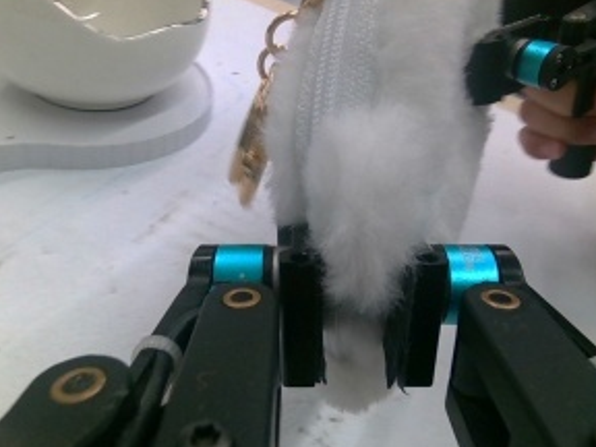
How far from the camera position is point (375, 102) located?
94mm

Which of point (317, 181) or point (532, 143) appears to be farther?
point (532, 143)

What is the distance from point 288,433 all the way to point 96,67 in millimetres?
191

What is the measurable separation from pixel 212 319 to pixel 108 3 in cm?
30.1

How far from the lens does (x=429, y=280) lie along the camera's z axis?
0.081 m

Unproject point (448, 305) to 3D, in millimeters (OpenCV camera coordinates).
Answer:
(28, 15, 84)

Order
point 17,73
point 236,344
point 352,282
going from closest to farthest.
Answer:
1. point 236,344
2. point 352,282
3. point 17,73

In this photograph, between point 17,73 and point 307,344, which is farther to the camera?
point 17,73

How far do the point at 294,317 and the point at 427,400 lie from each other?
0.129 meters

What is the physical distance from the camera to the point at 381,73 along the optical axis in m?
0.094

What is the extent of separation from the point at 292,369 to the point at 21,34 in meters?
0.209

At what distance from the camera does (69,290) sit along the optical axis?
7.39 inches

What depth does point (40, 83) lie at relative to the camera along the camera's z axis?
0.767ft

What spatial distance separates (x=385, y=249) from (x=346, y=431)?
0.113m

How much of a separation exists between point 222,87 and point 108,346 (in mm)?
238

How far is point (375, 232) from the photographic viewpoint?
86mm

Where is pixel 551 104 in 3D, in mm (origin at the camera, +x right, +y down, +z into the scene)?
(123, -58, 215)

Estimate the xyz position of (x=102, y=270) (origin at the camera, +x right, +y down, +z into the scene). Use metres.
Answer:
(-0.086, 0.021, 0.199)

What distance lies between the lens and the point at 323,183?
0.293 ft

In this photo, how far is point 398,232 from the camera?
0.086 m

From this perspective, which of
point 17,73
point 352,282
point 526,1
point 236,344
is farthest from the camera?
point 17,73

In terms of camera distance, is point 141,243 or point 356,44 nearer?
point 356,44

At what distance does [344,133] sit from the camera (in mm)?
90
